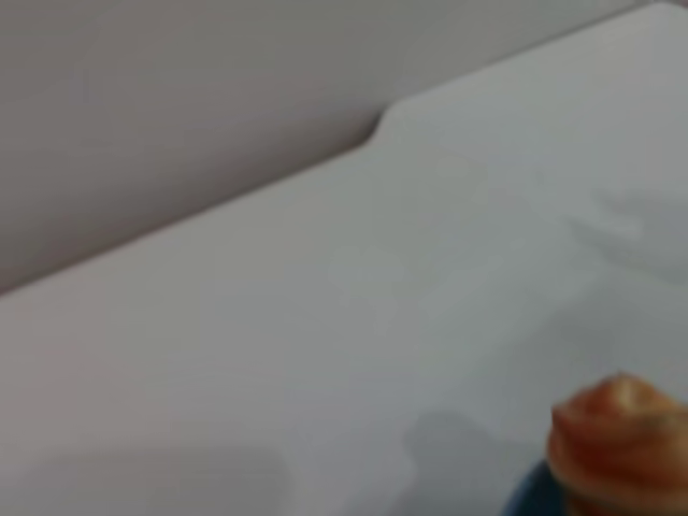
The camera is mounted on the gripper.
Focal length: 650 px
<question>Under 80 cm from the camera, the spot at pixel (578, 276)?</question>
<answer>yes</answer>
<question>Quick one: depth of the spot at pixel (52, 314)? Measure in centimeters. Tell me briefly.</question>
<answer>It's roughly 30 cm from the lens.</answer>
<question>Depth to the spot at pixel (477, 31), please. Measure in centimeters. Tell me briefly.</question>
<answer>Estimated at 43 cm.</answer>
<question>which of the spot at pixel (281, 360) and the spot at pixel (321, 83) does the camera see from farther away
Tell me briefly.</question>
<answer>The spot at pixel (321, 83) is deeper.</answer>
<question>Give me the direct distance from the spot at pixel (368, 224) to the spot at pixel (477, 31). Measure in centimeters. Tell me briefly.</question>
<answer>Roughly 16 cm in a straight line.</answer>
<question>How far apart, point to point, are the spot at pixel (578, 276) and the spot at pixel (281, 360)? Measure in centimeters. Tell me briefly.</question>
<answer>Estimated: 18 cm.</answer>
